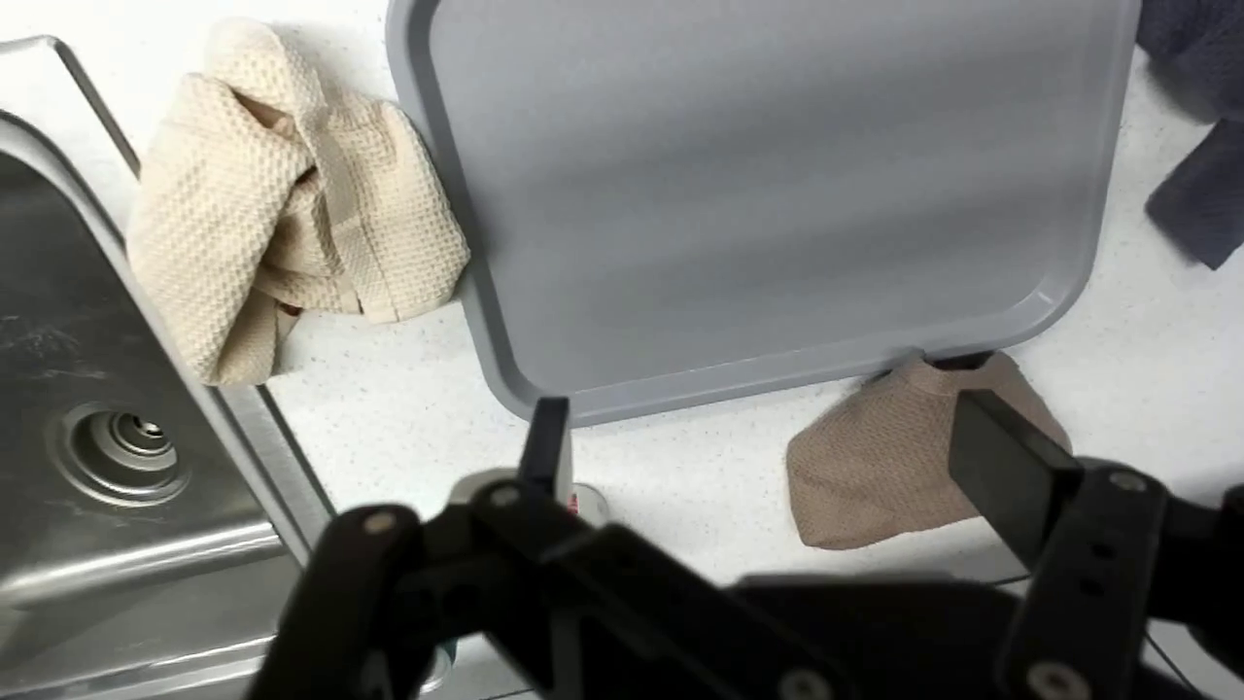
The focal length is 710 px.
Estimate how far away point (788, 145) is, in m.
0.431
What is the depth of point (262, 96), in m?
0.354
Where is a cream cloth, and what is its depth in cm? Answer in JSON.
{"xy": [292, 215], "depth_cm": 37.0}
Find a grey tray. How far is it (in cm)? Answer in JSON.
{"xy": [778, 195], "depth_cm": 44.6}
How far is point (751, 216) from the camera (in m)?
0.451
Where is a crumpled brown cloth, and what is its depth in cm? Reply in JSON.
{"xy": [874, 468], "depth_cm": 50.5}
